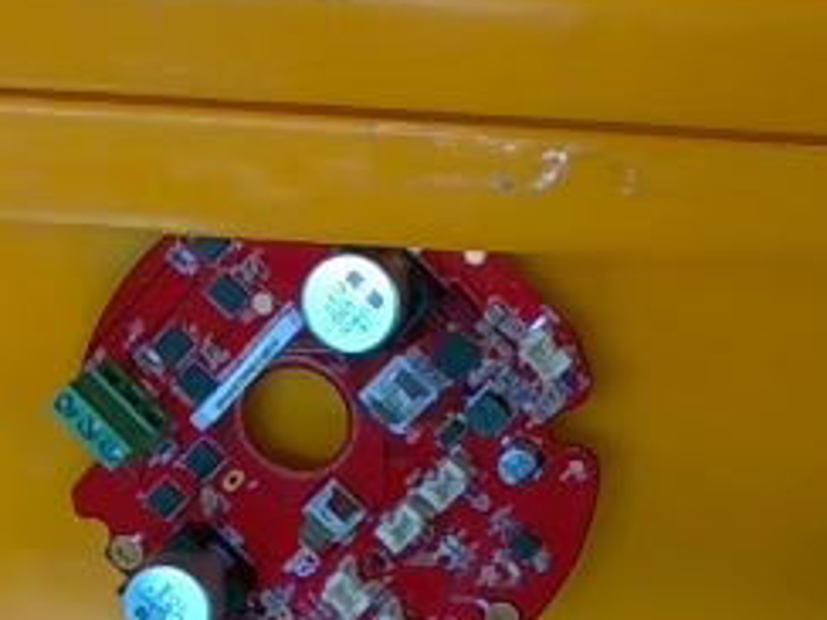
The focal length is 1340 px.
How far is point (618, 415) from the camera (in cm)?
23.8
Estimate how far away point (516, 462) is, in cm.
22.7
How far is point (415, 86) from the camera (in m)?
0.151
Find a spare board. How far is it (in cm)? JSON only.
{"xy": [344, 462], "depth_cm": 23.1}
